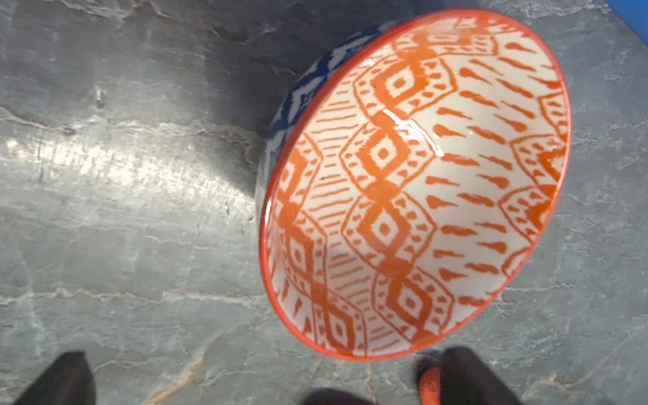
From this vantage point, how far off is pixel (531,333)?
0.345 m
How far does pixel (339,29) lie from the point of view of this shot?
0.178 m
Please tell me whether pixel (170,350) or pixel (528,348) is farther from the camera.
pixel (528,348)
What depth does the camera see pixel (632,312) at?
0.401 m
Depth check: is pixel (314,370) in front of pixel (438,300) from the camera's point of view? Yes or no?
no
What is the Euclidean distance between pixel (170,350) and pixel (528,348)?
0.248 m
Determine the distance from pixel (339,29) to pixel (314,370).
0.169 m
